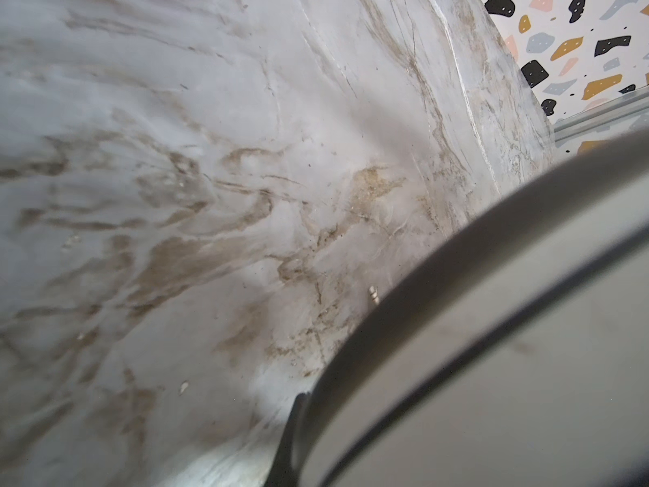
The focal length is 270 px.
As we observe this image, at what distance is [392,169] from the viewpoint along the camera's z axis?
0.20m

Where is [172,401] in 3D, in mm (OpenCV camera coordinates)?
(-55, 54, 98)

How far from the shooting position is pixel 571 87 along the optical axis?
50.5 centimetres

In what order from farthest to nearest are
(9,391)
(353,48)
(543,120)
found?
(543,120) → (353,48) → (9,391)

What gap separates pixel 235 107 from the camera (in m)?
0.13

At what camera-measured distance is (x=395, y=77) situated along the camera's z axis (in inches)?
8.58

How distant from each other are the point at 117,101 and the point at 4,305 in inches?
2.77

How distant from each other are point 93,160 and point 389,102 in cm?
18.5

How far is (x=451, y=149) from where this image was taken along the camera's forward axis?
0.26m

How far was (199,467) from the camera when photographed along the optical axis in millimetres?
100

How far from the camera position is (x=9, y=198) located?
0.268 feet

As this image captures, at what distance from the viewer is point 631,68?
46.2 cm

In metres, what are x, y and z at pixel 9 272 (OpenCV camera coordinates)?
(-0.090, 0.008, 0.079)

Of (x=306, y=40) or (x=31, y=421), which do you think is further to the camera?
(x=306, y=40)

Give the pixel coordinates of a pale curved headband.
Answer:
(534, 295)

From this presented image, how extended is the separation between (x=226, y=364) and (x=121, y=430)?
0.04 m

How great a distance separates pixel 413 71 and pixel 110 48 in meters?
0.21

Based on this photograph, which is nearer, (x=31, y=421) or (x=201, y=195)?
(x=31, y=421)
